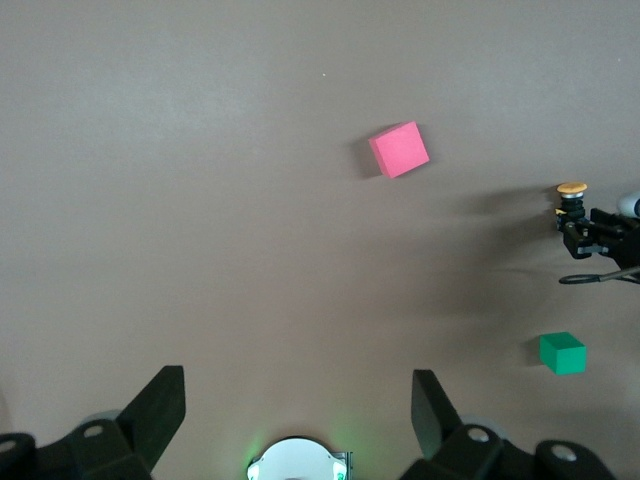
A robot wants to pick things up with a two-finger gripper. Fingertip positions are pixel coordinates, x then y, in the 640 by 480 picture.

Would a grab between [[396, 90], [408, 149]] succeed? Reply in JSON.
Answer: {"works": false, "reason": "finger_hits_object"}

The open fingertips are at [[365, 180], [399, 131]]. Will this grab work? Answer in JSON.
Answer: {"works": false, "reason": "finger_hits_object"}

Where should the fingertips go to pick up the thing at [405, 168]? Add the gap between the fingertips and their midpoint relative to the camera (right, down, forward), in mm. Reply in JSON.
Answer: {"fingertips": [[371, 161], [423, 137]], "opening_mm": 81, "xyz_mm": [108, -138, 563]}

